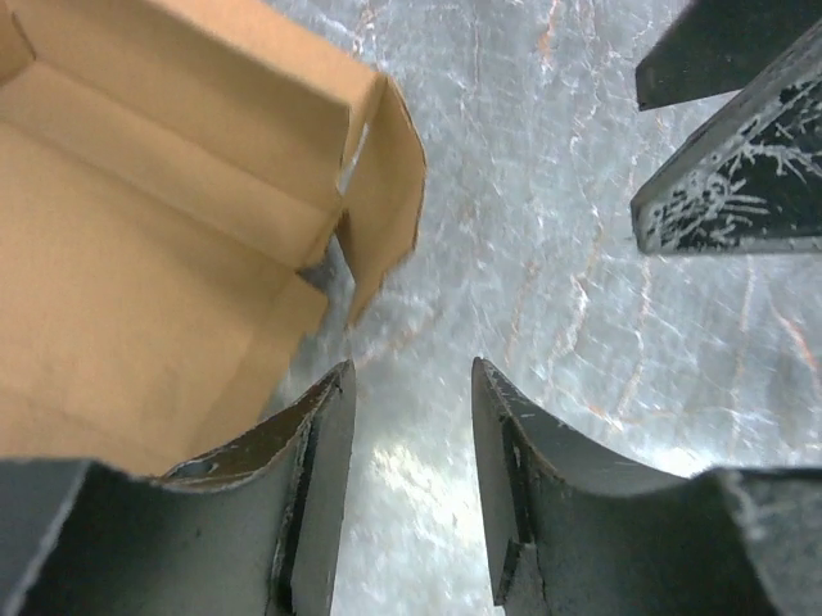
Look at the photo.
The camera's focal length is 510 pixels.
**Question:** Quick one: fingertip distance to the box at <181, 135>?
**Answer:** About 13.5 centimeters

